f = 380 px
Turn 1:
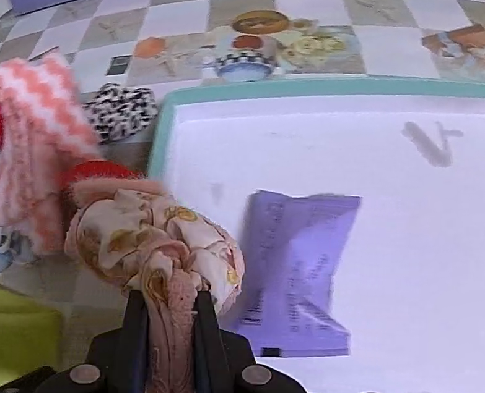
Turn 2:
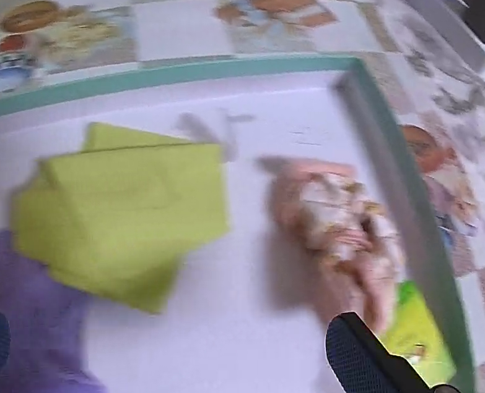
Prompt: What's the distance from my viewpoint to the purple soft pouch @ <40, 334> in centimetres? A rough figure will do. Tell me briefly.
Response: The purple soft pouch @ <40, 334> sits about 14 cm away.

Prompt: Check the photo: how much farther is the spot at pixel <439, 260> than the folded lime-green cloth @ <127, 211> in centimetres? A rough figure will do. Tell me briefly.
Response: Just about 3 cm.

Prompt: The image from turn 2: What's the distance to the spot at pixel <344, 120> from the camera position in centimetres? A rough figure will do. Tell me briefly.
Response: The depth is 25 cm.

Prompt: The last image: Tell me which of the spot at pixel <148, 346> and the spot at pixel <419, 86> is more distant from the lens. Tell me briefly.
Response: The spot at pixel <419, 86> is farther.

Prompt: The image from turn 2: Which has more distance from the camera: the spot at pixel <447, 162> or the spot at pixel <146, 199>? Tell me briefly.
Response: The spot at pixel <447, 162> is farther.

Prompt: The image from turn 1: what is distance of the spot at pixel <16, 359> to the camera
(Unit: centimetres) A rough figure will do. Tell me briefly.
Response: 18 cm from the camera.

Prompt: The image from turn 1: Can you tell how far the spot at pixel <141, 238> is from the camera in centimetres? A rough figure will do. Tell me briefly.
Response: The spot at pixel <141, 238> sits about 13 cm away.

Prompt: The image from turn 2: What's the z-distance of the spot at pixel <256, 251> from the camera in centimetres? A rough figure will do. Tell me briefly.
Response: Roughly 20 cm.

